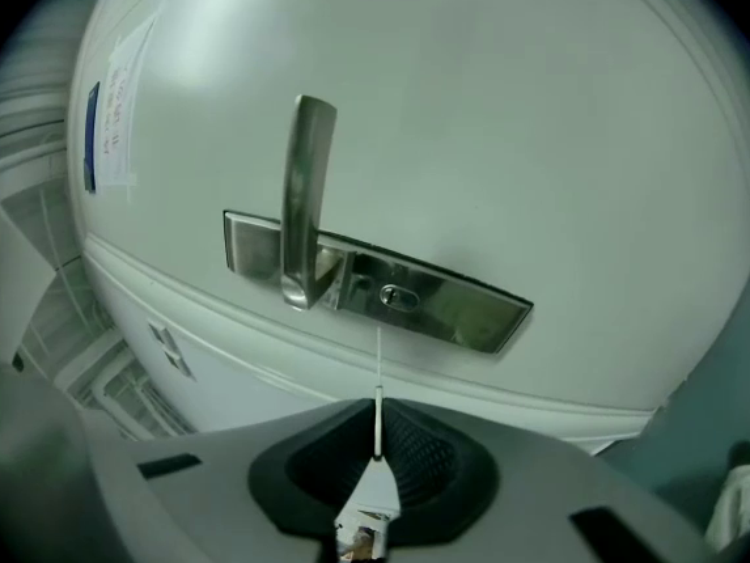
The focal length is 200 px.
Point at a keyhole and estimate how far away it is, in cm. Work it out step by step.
Pixel: (398, 299)
Opposite edges: (380, 290), (418, 306)
Size in pixels = sqrt((418 - 380)^2 + (306 - 290)^2) = 41 px
Actual size: about 3.7 cm
Distance from the camera = focal length * actual size / size in pixels = 200 * 3.7 / 41 = 18.0 cm
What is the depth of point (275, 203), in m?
0.156
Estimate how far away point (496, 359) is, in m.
0.206
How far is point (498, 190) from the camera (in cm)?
12.3
